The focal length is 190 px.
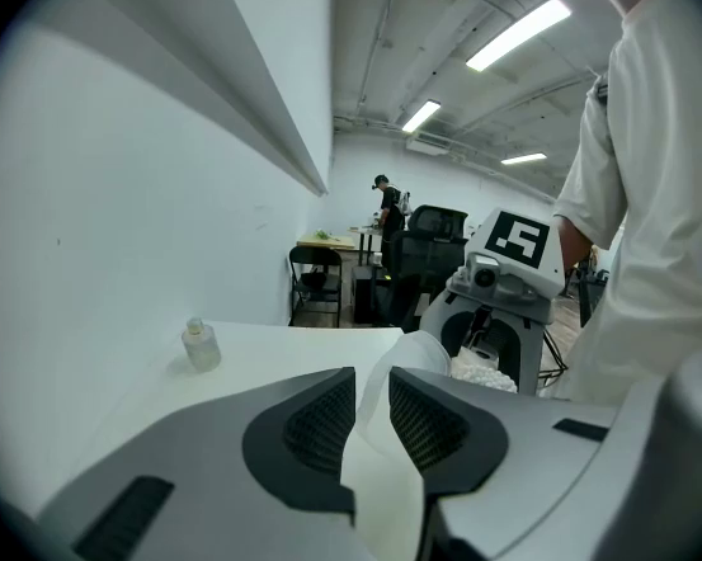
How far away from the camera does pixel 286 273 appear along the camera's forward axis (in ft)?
5.160

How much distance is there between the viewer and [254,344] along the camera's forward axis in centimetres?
43.5

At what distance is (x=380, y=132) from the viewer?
387.6cm

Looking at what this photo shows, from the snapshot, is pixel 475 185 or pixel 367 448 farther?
pixel 475 185

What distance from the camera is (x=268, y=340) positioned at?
0.454 metres

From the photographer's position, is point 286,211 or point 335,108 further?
point 335,108

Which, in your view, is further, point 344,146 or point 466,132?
point 344,146

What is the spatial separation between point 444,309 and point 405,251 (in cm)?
92.1

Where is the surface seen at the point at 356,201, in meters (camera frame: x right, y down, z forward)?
(0.100, -1.870, 4.307)

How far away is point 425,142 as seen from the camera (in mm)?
3445

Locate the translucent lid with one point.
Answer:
[400,364]

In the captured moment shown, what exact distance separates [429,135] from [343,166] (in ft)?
6.827

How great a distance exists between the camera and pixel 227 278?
2.202ft

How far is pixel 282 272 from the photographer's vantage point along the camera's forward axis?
4.806 ft

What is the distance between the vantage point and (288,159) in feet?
4.337

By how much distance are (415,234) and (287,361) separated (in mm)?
859

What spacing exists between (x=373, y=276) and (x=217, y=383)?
120.5cm

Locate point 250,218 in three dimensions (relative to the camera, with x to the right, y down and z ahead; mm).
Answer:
(-478, -286, 839)
